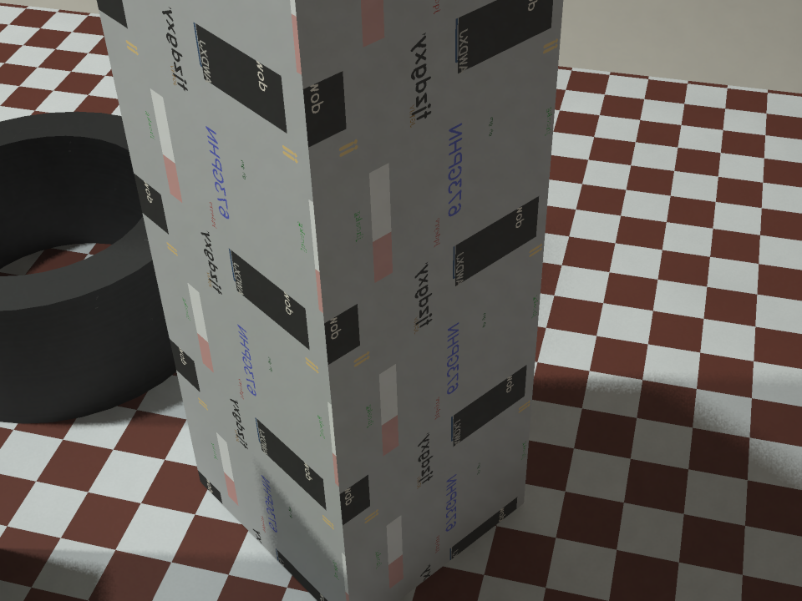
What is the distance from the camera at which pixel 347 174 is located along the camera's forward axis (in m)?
0.21

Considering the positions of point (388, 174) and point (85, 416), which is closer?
point (388, 174)

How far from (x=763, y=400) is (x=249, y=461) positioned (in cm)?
16.8

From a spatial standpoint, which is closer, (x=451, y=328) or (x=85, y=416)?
(x=451, y=328)

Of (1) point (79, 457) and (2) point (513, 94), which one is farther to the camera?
(1) point (79, 457)

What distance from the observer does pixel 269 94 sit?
20.1cm

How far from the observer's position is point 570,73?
1.694 ft

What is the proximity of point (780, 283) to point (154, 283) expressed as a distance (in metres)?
0.22

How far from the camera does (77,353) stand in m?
0.35

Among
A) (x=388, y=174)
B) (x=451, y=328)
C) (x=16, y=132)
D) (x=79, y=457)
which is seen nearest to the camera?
(x=388, y=174)

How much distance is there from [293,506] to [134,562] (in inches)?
2.42

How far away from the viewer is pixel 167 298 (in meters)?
0.29

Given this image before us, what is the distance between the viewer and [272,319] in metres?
0.24

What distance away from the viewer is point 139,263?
34.5 cm

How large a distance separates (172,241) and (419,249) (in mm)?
66

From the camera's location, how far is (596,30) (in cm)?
181.0

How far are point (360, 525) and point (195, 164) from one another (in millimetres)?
97

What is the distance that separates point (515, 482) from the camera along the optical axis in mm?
322

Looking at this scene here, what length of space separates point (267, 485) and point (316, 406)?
0.185ft

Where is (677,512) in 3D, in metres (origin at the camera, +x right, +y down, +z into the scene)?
(0.080, 0.061, 0.331)

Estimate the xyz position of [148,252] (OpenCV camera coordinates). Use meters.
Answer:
(-0.077, -0.015, 0.349)

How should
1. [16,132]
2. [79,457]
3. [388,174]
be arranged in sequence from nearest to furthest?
[388,174] → [79,457] → [16,132]

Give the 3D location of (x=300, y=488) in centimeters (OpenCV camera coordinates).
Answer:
(-2.5, 4.6, 28.0)
